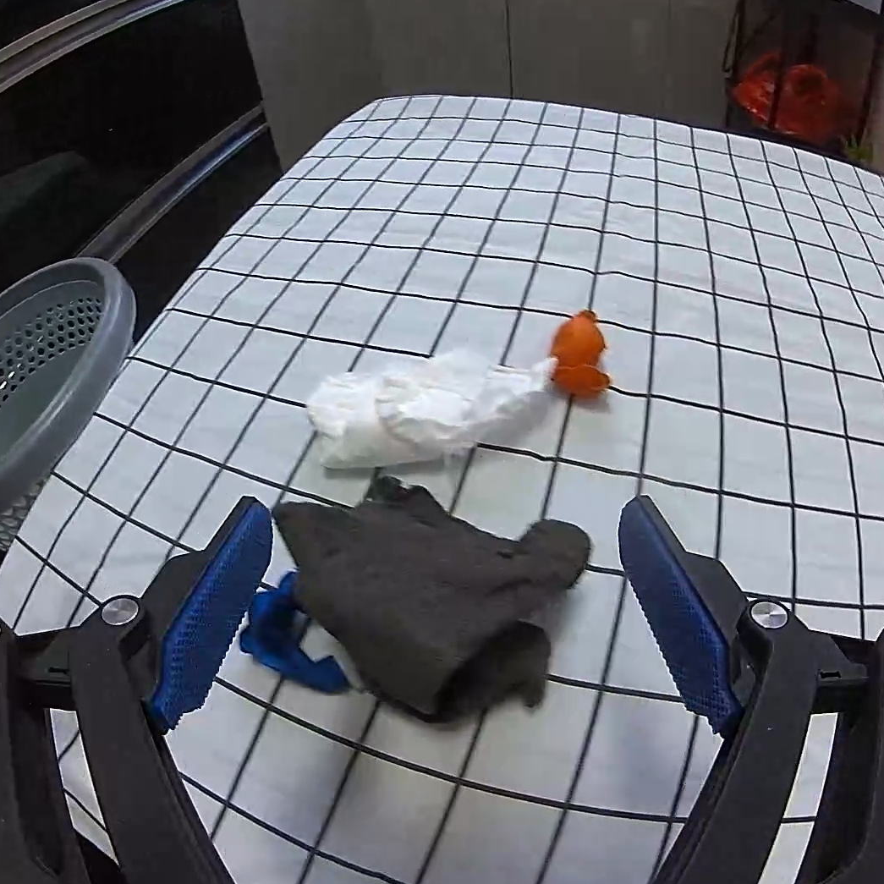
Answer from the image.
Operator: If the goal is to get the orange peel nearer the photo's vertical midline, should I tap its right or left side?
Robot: right
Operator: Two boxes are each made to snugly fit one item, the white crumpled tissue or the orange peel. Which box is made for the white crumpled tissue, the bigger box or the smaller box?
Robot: the bigger box
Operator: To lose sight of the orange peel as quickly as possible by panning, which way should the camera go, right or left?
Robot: left
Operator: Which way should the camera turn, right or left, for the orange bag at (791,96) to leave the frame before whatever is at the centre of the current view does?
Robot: left
